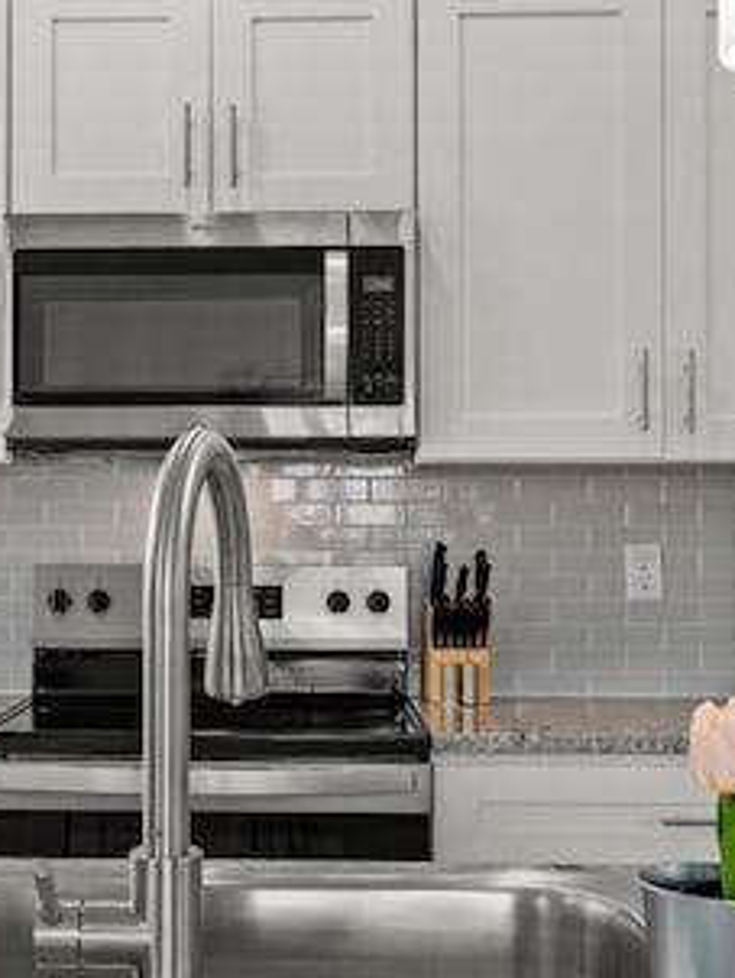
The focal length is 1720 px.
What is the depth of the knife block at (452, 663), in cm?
342.2
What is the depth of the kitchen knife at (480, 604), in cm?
343.0
